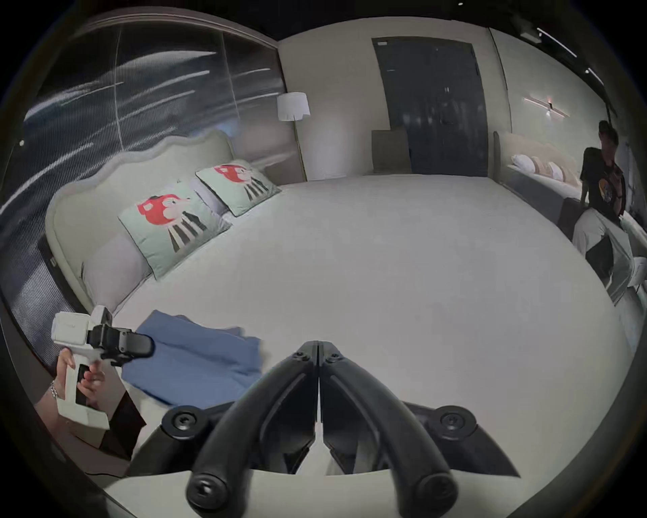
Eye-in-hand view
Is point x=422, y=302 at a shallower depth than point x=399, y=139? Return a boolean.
true
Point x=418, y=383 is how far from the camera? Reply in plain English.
Depth: 186 mm.
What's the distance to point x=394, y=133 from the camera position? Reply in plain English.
Roughly 1511 mm from the viewpoint.
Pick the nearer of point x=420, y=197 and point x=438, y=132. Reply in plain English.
Closer: point x=420, y=197
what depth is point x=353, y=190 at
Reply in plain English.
It's about 908 mm away.
